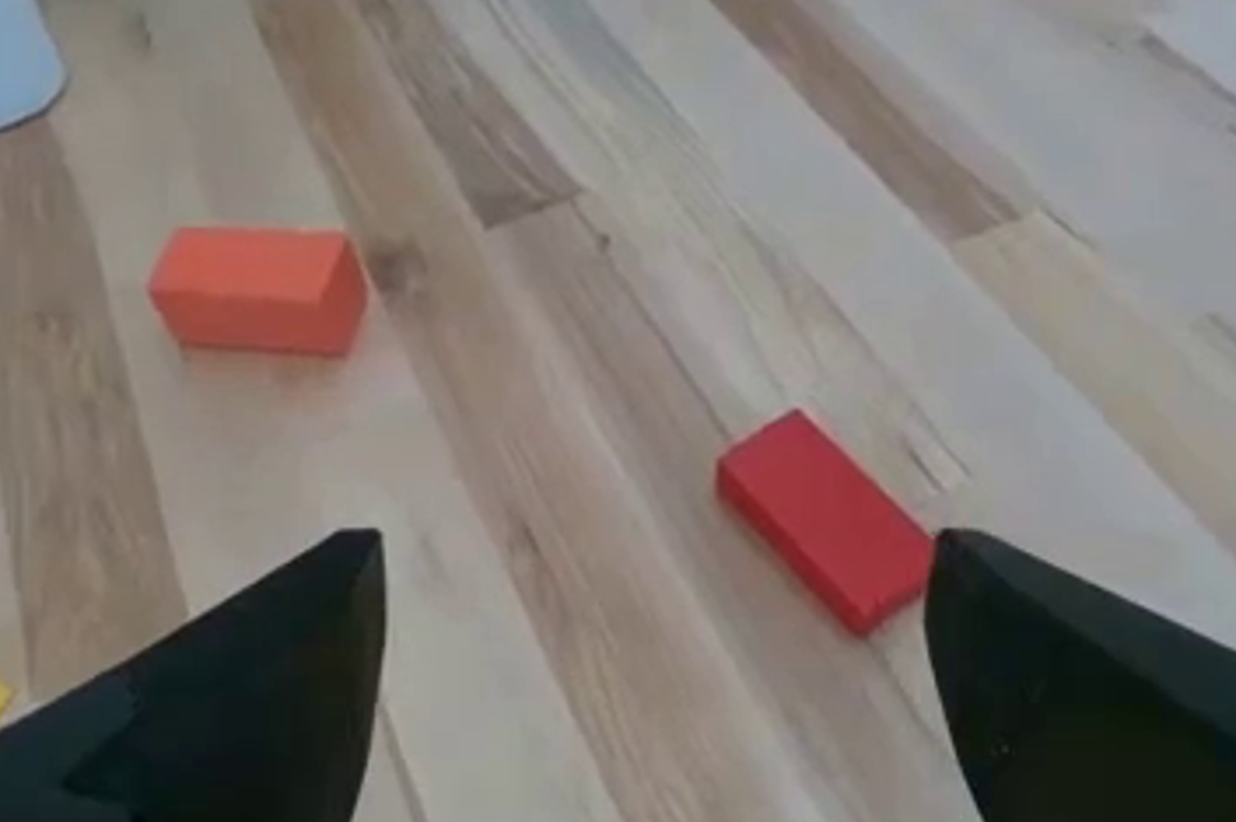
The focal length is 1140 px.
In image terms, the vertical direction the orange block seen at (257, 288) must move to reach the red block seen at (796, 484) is down.
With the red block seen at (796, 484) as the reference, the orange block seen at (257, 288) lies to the left in the picture.
